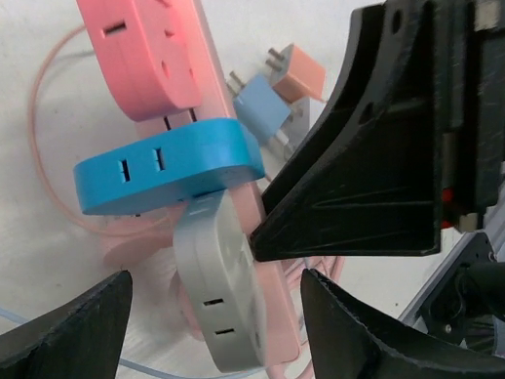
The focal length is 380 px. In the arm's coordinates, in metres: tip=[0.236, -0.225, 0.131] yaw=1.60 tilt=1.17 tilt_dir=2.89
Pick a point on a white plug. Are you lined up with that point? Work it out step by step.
White plug: pixel (211, 247)
Going straight down, the gripper lands at: (217, 275)
Gap right in the image ≈ -0.014 m
Gap up in the image ≈ 0.007 m
Image right, in the arm's axes = (cos(yaw), sin(yaw)) = (cos(1.60), sin(1.60)) = (-0.029, 1.000)
Image up, in the arm's axes = (-sin(yaw), cos(yaw)) = (-1.000, -0.029)
Move = gap right * image right + gap up * image up = -0.014 * (-0.029, 1.000) + 0.007 * (-1.000, -0.029) = (-0.007, -0.014) m
New position = tip + move = (0.236, -0.225) + (-0.007, -0.014) = (0.229, -0.239) m
Distance to move = sqrt((-0.007)^2 + (-0.014)^2) = 0.016 m
Lined up (within 0.02 m)? 0.016 < 0.02, so yes
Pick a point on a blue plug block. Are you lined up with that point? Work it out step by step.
Blue plug block: pixel (263, 111)
Going straight down, the gripper lands at: (217, 275)
Gap right in the image ≈ 0.094 m
Gap up in the image ≈ 0.139 m
Image right, in the arm's axes = (cos(yaw), sin(yaw)) = (cos(1.60), sin(1.60)) = (-0.029, 1.000)
Image up, in the arm's axes = (-sin(yaw), cos(yaw)) = (-1.000, -0.029)
Move = gap right * image right + gap up * image up = 0.094 * (-0.029, 1.000) + 0.139 * (-1.000, -0.029) = (-0.142, 0.090) m
New position = tip + move = (0.236, -0.225) + (-0.142, 0.090) = (0.094, -0.135) m
Distance to move = sqrt((-0.142)^2 + 0.090^2) = 0.168 m
Lined up (within 0.02 m)? 0.168 >= 0.02, so no
